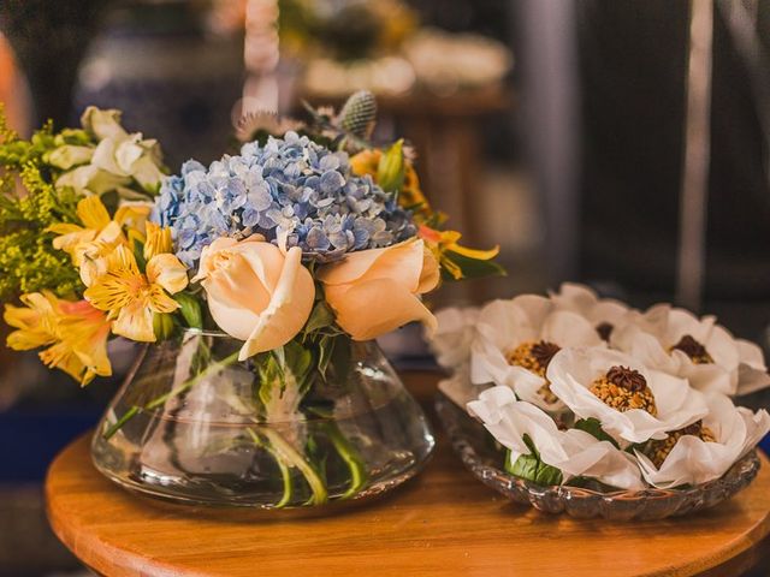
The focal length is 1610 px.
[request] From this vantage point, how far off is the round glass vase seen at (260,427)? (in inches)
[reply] 37.3
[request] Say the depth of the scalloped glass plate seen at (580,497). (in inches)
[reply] 36.6
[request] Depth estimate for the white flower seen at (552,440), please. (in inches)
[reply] 36.1
